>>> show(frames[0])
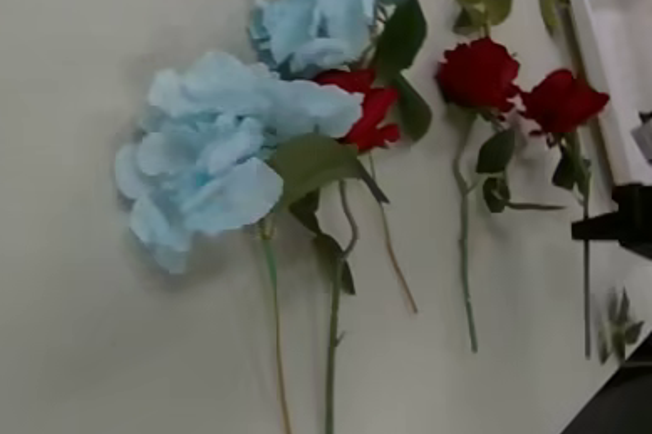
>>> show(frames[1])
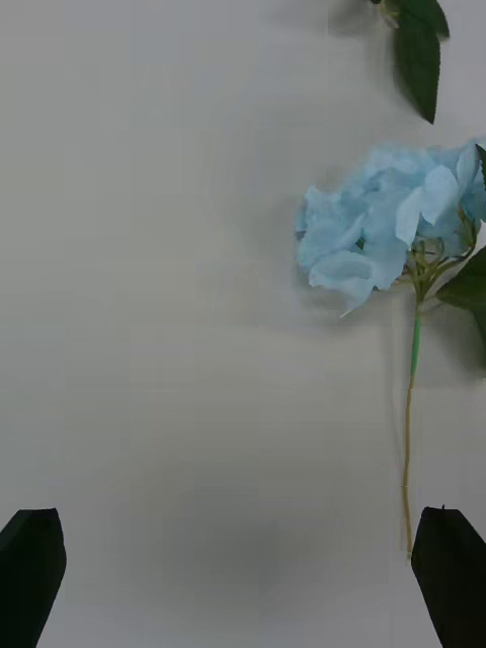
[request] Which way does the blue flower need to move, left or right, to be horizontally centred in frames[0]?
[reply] right
